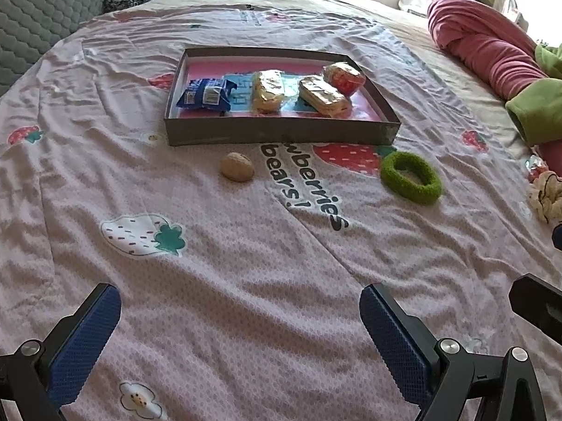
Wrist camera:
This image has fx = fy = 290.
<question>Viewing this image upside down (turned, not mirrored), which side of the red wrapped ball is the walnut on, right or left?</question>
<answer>Right</answer>
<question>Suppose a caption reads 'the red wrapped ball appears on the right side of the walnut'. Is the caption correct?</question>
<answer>Yes</answer>
